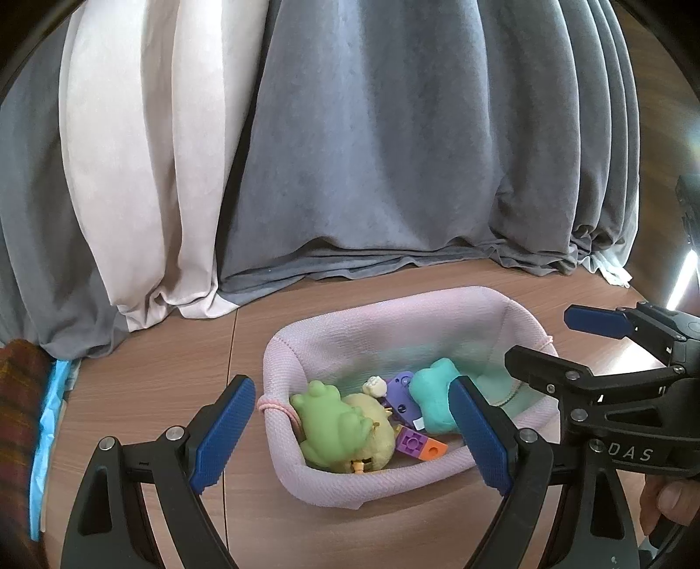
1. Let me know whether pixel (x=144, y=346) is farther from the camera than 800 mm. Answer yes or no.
no
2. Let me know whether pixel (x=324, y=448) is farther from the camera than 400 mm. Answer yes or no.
no
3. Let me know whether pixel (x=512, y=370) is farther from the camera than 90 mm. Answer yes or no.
yes
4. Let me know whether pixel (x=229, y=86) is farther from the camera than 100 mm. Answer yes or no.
yes
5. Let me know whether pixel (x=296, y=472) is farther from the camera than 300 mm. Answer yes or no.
no
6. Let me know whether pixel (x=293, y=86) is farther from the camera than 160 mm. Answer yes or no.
yes
